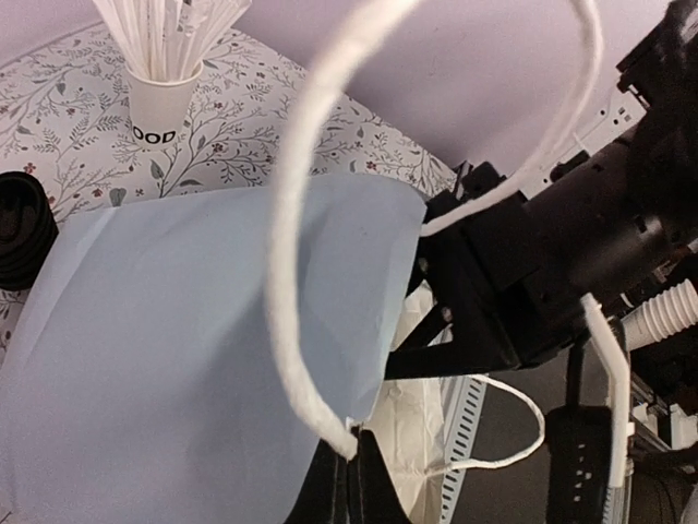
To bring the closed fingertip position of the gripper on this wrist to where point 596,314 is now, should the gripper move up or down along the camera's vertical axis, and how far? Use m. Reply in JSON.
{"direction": "up", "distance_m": 0.031}

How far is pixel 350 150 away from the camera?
56.4cm

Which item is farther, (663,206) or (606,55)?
(606,55)

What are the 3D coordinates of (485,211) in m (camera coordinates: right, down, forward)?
(0.051, -0.017, 0.129)

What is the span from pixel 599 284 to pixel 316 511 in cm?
12.1

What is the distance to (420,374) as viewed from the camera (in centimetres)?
13.8

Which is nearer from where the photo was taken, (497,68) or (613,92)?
(613,92)

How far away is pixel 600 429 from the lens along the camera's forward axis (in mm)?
103

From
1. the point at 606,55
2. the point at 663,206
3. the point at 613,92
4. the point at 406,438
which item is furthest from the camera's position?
the point at 606,55

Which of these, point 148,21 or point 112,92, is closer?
point 148,21

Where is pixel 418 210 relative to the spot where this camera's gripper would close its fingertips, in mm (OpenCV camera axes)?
(28, -70, 47)

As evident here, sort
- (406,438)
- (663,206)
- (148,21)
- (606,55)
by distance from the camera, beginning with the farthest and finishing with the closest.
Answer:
(606,55), (148,21), (406,438), (663,206)

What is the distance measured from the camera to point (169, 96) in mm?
335

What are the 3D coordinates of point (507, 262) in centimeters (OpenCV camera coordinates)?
(5.5, 0.2, 11.9)

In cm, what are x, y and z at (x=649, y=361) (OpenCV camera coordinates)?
(73.6, 25.4, 66.8)

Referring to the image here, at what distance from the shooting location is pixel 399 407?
0.230 meters

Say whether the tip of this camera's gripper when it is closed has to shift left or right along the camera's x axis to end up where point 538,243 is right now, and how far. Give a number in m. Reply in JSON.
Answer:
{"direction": "right", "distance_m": 0.064}

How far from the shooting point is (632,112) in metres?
0.308

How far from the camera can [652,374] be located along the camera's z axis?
674mm

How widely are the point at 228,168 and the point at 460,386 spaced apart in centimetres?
39.3

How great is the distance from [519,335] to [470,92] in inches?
24.59

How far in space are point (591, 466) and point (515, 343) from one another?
0.058 metres

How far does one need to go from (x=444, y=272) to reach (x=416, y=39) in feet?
1.972

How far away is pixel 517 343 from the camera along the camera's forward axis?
11.8 cm

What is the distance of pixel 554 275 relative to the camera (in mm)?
108

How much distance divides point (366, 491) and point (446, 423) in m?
0.370

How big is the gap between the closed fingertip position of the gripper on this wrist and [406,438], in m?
0.148
